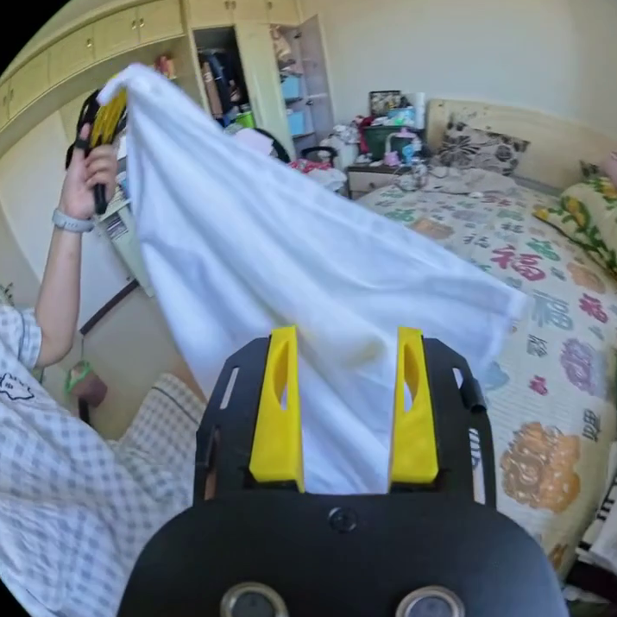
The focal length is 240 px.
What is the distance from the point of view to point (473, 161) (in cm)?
128.9

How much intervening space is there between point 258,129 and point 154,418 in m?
2.095

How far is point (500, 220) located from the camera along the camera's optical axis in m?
0.875

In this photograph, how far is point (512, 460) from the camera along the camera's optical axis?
264 millimetres

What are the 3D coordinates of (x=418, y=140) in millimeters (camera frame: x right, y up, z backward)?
(838, 1429, -1628)

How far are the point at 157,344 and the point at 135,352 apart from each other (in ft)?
0.784

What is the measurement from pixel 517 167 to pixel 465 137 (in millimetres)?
484

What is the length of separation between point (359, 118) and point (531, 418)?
2.466m

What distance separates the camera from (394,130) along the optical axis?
1.605 m

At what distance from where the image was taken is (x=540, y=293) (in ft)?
1.666

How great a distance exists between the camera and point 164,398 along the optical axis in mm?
426

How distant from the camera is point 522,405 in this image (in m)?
0.325

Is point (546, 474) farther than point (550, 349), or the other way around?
point (550, 349)

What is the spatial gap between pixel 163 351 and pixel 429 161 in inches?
94.38

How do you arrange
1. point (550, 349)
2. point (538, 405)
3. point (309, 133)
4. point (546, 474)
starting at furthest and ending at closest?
1. point (309, 133)
2. point (550, 349)
3. point (538, 405)
4. point (546, 474)

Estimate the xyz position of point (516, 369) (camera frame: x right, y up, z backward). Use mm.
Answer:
(441, -123, -382)

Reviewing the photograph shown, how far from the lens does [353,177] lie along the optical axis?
6.467 feet

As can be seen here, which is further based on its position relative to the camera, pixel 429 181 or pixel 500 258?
pixel 429 181

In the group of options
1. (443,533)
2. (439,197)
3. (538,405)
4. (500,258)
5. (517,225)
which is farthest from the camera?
(439,197)

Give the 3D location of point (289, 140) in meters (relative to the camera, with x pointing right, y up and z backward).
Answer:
(-0.264, 1.811, -2.320)

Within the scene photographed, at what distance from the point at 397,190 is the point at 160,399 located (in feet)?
5.123

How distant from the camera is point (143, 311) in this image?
2038mm

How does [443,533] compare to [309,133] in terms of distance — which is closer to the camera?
[443,533]
